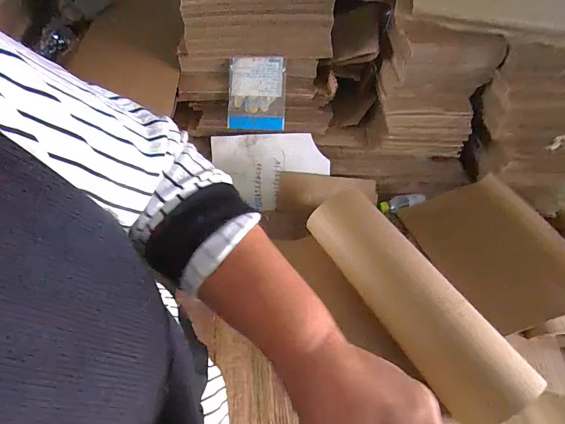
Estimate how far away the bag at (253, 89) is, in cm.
83.8
